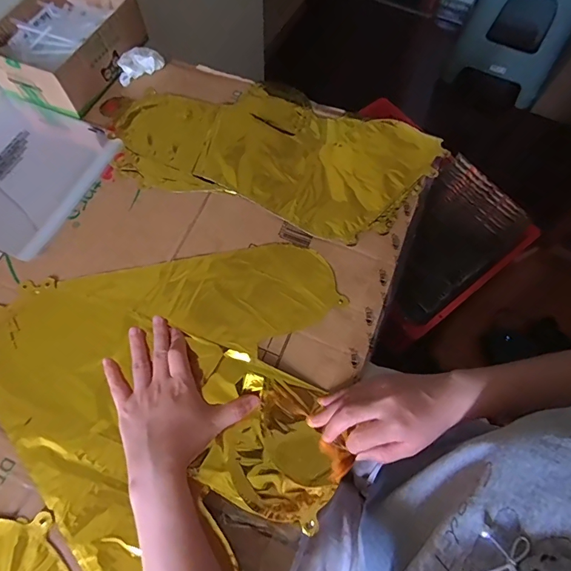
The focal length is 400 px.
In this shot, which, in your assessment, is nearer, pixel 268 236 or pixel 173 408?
pixel 173 408

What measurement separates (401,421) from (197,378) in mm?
202

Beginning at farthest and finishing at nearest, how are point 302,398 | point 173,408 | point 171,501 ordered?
point 302,398, point 173,408, point 171,501

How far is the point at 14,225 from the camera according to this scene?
621mm

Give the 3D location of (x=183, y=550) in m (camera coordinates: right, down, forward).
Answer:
(-0.080, 0.207, 0.316)

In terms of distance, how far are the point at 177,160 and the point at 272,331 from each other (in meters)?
0.26

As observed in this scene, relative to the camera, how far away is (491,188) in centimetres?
82.2

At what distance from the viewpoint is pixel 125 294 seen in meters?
0.46

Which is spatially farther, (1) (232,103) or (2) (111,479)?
(1) (232,103)

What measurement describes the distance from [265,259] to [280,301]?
55 mm

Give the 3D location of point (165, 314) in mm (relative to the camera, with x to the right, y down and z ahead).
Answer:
(-132, 32, 446)

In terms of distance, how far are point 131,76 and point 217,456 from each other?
529mm

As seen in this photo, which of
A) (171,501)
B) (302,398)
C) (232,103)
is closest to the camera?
(171,501)

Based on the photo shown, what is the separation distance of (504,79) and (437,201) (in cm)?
134.0

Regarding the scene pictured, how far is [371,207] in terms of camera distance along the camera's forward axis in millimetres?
511

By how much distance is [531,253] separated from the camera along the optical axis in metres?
0.94

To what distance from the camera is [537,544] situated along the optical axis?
0.24 metres

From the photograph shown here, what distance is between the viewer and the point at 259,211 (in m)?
0.50

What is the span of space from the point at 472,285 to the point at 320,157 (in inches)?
16.50

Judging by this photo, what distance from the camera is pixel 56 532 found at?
1.191 feet

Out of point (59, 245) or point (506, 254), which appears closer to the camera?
point (59, 245)

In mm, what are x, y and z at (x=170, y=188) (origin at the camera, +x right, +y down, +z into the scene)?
(-145, -123, 510)

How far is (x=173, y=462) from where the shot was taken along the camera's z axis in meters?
0.35
